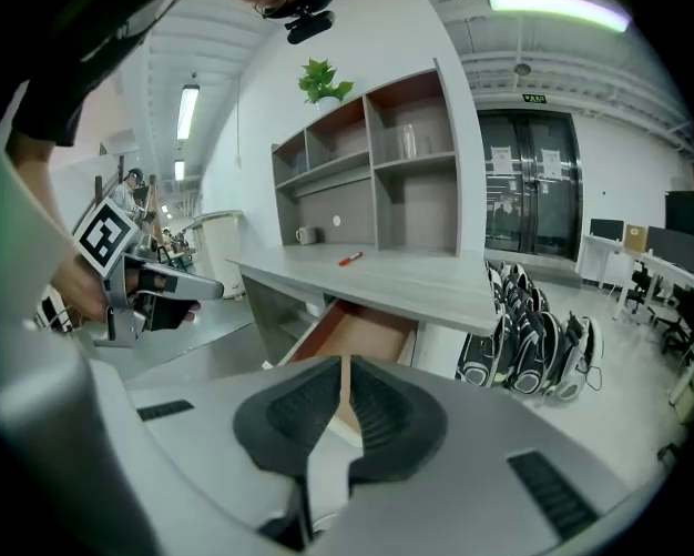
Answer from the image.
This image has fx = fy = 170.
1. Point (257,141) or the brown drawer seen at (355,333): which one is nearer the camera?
The brown drawer seen at (355,333).
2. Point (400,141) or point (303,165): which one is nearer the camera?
Point (400,141).
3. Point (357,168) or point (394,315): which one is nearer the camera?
Point (394,315).
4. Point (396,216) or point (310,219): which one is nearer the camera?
Point (396,216).
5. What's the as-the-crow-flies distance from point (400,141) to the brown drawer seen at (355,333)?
645 mm.
